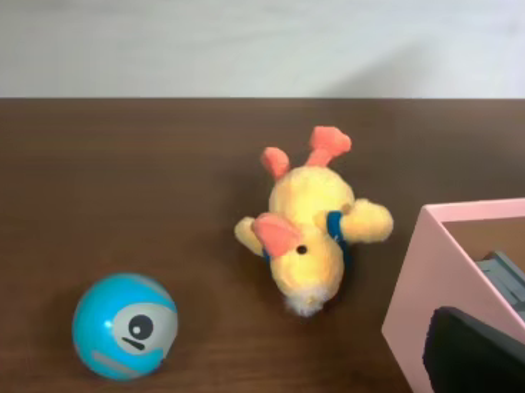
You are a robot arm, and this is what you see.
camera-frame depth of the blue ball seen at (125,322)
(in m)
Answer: Roughly 0.240 m.
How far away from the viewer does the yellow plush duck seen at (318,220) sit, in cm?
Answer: Roughly 32.7 cm.
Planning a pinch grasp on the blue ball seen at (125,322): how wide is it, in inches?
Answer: Roughly 2.2 in.
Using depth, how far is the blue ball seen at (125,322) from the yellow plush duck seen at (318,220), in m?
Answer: Roughly 0.154 m.
